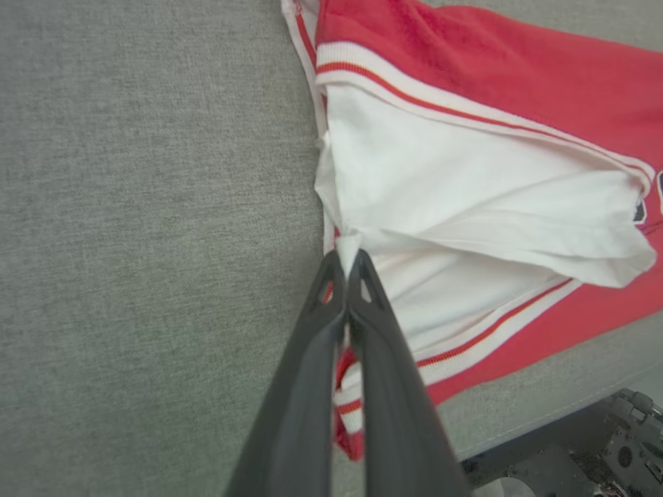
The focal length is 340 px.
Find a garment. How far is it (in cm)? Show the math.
Location: (603, 137)
Edge pixels: (529, 25), (529, 364)
Span in pixels = 364 − 25 = 339 px
Physical span ≈ 17.8 cm
Depth = focal length × physical span / span in pixels = 340 × 17.8 / 339 = 17.9 cm
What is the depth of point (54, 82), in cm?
12.4
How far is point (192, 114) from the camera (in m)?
0.135
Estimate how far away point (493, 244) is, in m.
0.138
